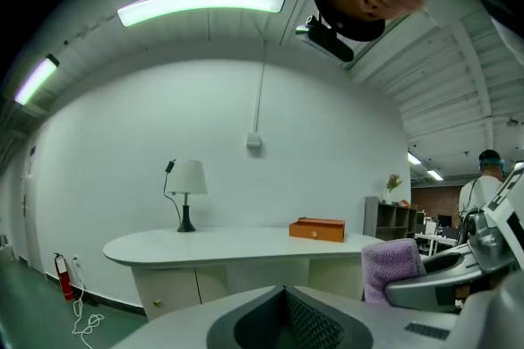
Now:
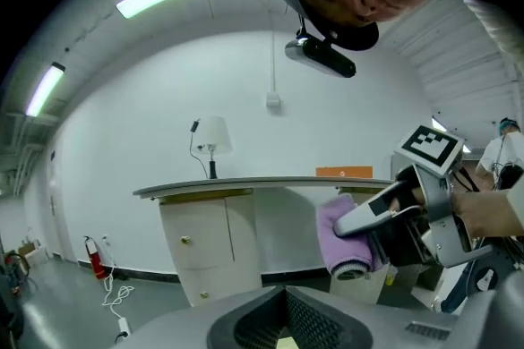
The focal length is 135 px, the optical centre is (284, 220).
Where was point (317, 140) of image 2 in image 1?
[293, 186]
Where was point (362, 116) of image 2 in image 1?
[338, 161]
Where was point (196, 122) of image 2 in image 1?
[172, 162]
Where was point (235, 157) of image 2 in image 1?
[210, 200]
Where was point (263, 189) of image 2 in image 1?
hidden
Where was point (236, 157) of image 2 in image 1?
[212, 198]
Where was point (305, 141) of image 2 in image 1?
[282, 187]
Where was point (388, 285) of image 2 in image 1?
hidden
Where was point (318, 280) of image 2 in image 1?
hidden
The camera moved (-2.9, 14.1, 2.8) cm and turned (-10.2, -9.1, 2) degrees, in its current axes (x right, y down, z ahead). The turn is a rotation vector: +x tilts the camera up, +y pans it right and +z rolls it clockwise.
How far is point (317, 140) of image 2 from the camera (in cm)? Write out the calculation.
Match in image 1: (293, 186)
Lens distortion: too large to triangulate
Depth by eye: about 85.2 cm
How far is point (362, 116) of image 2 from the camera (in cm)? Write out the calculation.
Match in image 1: (338, 161)
Lens distortion: too large to triangulate
Depth by eye: about 83.9 cm
